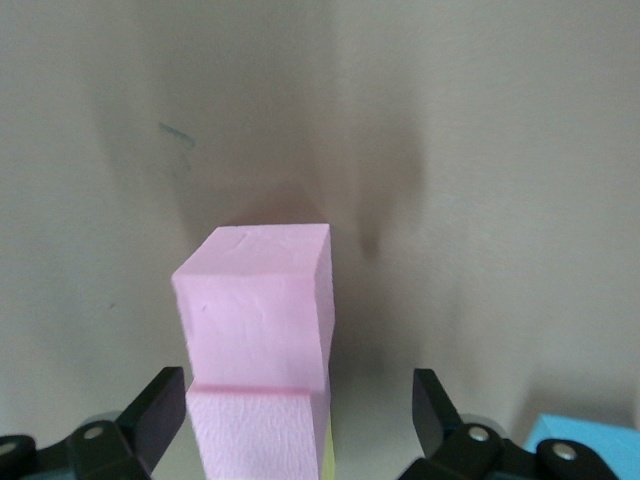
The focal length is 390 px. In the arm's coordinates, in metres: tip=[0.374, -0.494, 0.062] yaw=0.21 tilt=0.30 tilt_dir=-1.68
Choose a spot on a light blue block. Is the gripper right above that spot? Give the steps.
Light blue block: at (616, 444)
Spot straight below the gripper: (301, 376)
Error right in the picture ~ 0.177 m
Error up in the picture ~ -0.078 m
Picture right, in the arm's axes = (cos(yaw), sin(yaw)) = (cos(0.21), sin(0.21)) = (0.978, 0.208)
Picture up, in the arm's axes = (-sin(yaw), cos(yaw)) = (-0.208, 0.978)
Move = error right * picture right + error up * picture up = 0.177 * (0.978, 0.208) + (-0.078) * (-0.208, 0.978) = (0.189, -0.039) m
New position = tip + move = (0.374, -0.494) + (0.189, -0.039) = (0.563, -0.533) m
Distance to move = sqrt(0.189**2 + (-0.039)**2) = 0.193 m
Lined up (within 0.02 m)? 0.193 >= 0.02, so no
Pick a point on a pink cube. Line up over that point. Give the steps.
Pink cube: at (254, 290)
Spot straight below the gripper: (301, 376)
Error right in the picture ~ -0.017 m
Error up in the picture ~ 0.044 m
Picture right, in the arm's axes = (cos(yaw), sin(yaw)) = (cos(0.21), sin(0.21)) = (0.978, 0.208)
Picture up, in the arm's axes = (-sin(yaw), cos(yaw)) = (-0.208, 0.978)
Move = error right * picture right + error up * picture up = -0.017 * (0.978, 0.208) + 0.044 * (-0.208, 0.978) = (-0.026, 0.039) m
New position = tip + move = (0.374, -0.494) + (-0.026, 0.039) = (0.348, -0.455) m
Distance to move = sqrt((-0.026)**2 + 0.039**2) = 0.047 m
Lined up already (within 0.02 m)? 0.047 >= 0.02, so no
